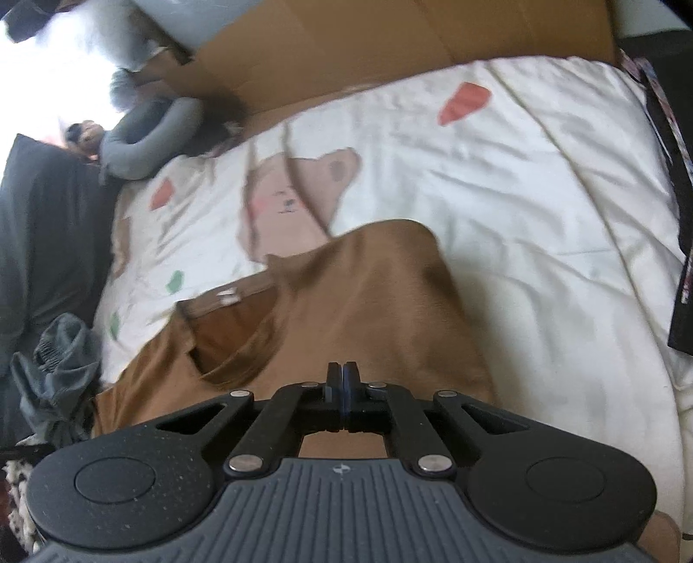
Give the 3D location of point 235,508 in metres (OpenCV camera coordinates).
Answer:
(-0.018, 0.035, 0.043)

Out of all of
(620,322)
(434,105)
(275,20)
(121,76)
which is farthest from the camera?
(121,76)

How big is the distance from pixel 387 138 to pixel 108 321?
25.02 inches

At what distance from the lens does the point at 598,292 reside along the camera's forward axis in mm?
157

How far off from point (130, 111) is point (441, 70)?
78.7 centimetres

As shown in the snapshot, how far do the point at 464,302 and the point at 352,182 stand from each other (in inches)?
7.30

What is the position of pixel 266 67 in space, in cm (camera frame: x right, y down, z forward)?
(-14.9, -43.9, 50.3)

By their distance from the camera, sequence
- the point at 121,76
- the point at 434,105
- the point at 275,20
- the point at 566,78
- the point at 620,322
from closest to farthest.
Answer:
the point at 620,322 < the point at 566,78 < the point at 434,105 < the point at 275,20 < the point at 121,76

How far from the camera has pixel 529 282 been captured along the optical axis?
19.0 cm

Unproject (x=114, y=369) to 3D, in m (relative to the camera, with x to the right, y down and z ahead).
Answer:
(-0.411, 0.132, 0.469)

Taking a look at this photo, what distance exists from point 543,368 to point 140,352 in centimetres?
47.6

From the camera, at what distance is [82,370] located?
1.535 ft

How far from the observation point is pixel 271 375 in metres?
0.266

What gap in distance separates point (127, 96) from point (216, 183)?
491 mm

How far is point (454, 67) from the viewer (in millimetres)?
328

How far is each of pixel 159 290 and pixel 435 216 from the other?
445 mm

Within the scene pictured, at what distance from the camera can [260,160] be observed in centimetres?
46.6

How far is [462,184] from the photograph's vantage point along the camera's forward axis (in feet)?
0.835

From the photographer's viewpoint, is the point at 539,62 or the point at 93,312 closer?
the point at 539,62

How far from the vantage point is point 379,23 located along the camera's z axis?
1.059ft

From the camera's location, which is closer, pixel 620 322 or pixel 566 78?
pixel 620 322

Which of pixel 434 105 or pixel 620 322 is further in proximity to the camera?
pixel 434 105

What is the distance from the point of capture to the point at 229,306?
340 mm
